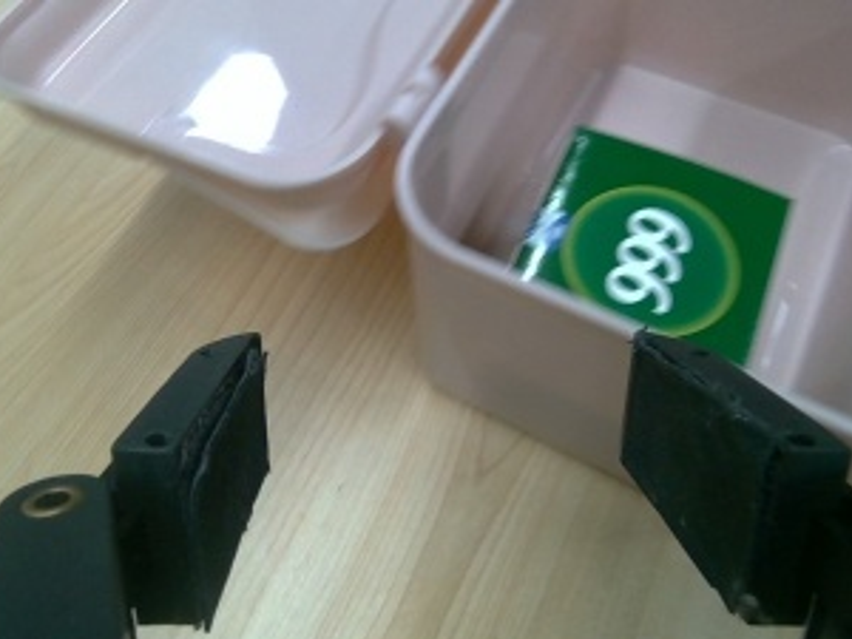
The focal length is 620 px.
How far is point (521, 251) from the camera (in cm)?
19.5
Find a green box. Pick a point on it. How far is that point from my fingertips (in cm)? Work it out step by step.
Where the fingertips would meet: at (433, 382), depth: about 11.4 cm
Green box: at (654, 234), depth: about 19.3 cm
Ahead = object depth - fingertip depth = 19.3 - 11.4 = 7.9 cm
Right of the fingertips: about 7.6 cm
Down from the fingertips: about -4.1 cm
Straight-line distance = sqrt(ahead^2 + right^2 + down^2) = sqrt(7.9^2 + 7.6^2 + (-4.1)^2) = 11.7 cm
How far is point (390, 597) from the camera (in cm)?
23.5
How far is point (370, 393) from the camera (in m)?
0.266
